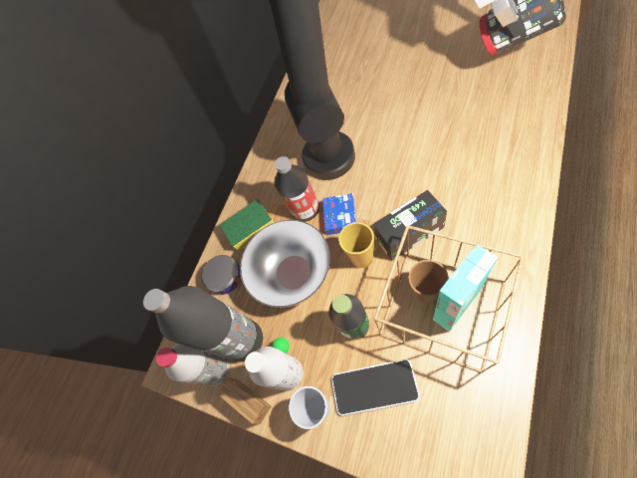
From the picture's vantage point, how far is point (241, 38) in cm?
121.9

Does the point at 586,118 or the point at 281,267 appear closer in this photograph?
the point at 281,267

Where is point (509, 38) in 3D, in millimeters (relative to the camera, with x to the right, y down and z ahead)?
(377, -397, 749)

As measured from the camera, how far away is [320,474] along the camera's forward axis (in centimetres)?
145.7

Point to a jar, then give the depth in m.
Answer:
(531, 19), 0.710 m

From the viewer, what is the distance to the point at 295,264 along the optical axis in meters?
0.831

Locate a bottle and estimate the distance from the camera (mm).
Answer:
(349, 316), 627 mm

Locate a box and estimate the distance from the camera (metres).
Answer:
(463, 287), 0.549 metres

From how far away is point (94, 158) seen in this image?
82.6 cm

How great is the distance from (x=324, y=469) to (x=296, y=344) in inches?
38.46

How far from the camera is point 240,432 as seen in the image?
1.583 m

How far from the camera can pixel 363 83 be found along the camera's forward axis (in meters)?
1.015

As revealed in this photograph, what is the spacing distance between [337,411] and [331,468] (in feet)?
3.148

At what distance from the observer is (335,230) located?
82.8cm

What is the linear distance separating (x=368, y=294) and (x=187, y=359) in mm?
361

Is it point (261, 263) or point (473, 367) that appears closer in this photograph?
point (473, 367)

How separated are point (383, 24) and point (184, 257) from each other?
0.913 m

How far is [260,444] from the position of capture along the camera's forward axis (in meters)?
1.548

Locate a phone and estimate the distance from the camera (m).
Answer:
[374,387], 0.689 m

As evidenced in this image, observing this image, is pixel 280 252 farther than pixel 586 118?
No

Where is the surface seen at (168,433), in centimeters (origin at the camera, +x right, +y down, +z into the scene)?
(-65.1, 84.6, 164.5)
